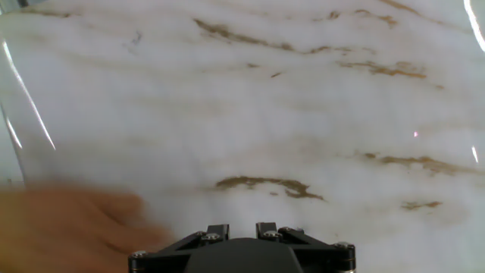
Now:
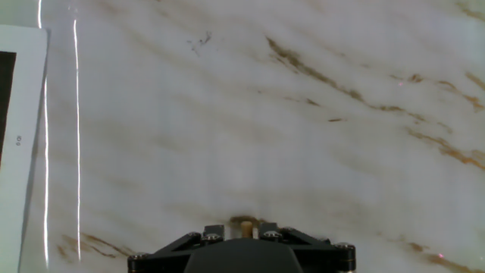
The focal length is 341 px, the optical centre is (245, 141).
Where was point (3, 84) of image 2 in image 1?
out of view
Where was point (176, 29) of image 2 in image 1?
[107, 38]
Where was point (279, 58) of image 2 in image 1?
[210, 35]
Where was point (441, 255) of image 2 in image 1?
[391, 157]
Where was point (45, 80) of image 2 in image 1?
[8, 124]
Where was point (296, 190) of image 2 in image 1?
[262, 145]
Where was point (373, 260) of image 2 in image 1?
[338, 178]
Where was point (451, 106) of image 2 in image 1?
[370, 30]
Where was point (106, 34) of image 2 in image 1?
[44, 63]
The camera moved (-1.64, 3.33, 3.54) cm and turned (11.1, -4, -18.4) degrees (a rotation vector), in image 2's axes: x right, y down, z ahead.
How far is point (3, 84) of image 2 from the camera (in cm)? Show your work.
Match in image 1: out of view, so can't triangulate
Depth by eye ≈ 29.2 cm
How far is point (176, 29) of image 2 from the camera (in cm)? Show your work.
Match in image 1: (107, 38)
Lens distortion: small
With the camera's turn undone = (107, 38) rotated by (-11.1, 4, 18.4) degrees = (166, 76)
Parallax in y = 76 − 29 = 47 px
Pixels from centre = 76 − 141 = -65 px
Depth = (focal length × move down − pixels from centre × move ahead) ÷ parallax = (341 × 3.33 − (-65) × 3.54) ÷ 47 = (1135.53 − (-230.1)) ÷ 47 = 1365.63 ÷ 47 = 29.1 cm
